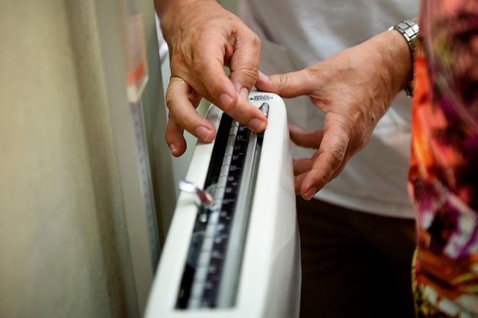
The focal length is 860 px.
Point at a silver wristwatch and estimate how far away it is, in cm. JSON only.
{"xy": [412, 42], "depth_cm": 68.3}
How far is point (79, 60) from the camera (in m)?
0.533
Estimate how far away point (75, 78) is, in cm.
52.9
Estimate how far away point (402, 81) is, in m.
0.698
